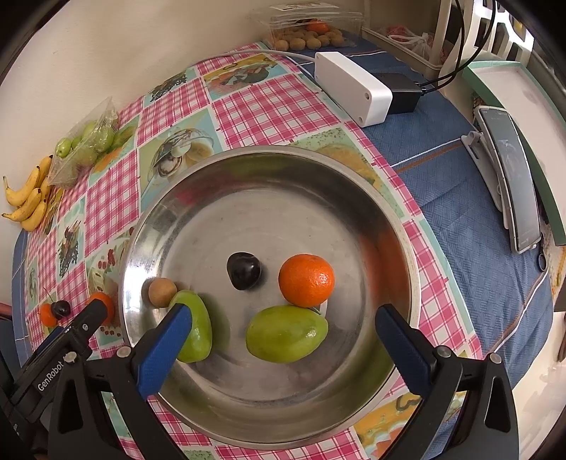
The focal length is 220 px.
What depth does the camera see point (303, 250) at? around 0.169 m
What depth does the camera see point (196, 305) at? around 0.145 m
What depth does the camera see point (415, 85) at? around 0.168 m
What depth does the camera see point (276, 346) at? around 0.121 m
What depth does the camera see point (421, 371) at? around 0.057 m
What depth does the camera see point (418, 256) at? around 0.153 m
